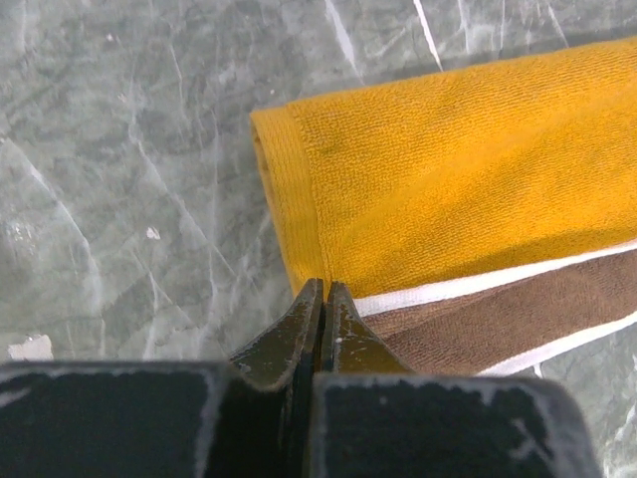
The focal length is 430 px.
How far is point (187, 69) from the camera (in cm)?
16.0
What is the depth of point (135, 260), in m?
0.15
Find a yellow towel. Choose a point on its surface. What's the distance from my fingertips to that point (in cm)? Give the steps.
Where the fingertips would meet: pixel (329, 292), depth ≈ 14.9 cm
Yellow towel: pixel (499, 164), depth ≈ 18.0 cm
Ahead = object depth - fingertip depth = 18.0 - 14.9 = 3.1 cm
Right of the fingertips ≈ 7.0 cm
Down from the fingertips ≈ -5.0 cm
Distance = sqrt(ahead^2 + right^2 + down^2) = sqrt(3.1^2 + 7.0^2 + (-5.0)^2) = 9.1 cm
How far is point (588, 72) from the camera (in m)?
0.18
